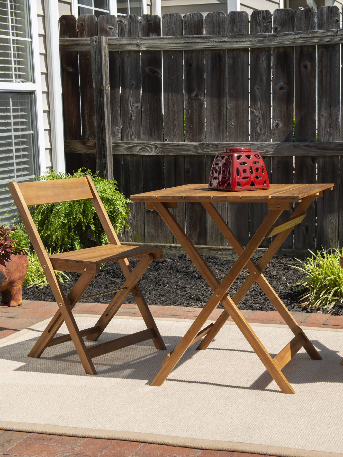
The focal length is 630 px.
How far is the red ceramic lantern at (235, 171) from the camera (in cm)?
318.9
